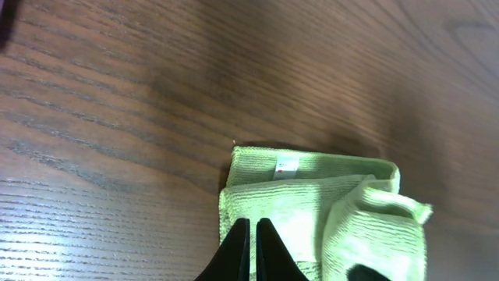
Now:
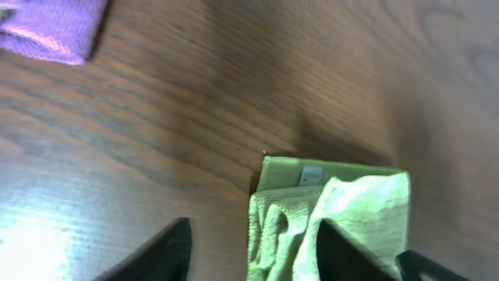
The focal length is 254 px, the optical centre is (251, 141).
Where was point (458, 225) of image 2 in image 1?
[449, 208]
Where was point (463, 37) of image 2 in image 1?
[442, 9]
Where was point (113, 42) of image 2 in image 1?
[29, 30]
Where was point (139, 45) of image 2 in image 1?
[62, 32]
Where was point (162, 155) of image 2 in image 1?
[103, 156]
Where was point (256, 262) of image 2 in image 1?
hidden
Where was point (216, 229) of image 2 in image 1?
[175, 233]
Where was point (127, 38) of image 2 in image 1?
[46, 24]
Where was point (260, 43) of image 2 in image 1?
[210, 24]
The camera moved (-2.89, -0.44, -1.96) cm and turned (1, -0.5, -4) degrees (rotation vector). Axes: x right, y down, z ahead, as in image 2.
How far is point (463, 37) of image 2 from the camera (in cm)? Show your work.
In image 1: (442, 9)
Lens distortion: small
With the camera's turn undone = (442, 9) rotated by (-1, 0.5, 4) degrees = (452, 27)
Parallax in x = 452 - 463 = -11 px
Pixels from centre = 452 - 251 = 201 px
Depth = (focal length × move right - pixels from centre × move ahead) / parallax = (254 × (-2.89) - 201 × (-1.96)) / (-11) = (-734.06 - (-393.96)) / (-11) = -340.1 / (-11) = 30.9 cm
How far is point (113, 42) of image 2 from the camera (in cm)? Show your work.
In image 1: (29, 30)
Lens distortion: small
With the camera's turn undone = (29, 30) rotated by (-1, 0.5, 4) degrees = (43, 21)
Parallax in x = 43 - 113 = -70 px
Pixels from centre = 43 - 251 = -208 px
Depth = (focal length × move right - pixels from centre × move ahead) / parallax = (254 × (-2.89) - (-208) × (-1.96)) / (-70) = (-734.06 - 407.68) / (-70) = -1141.74 / (-70) = 16.3 cm
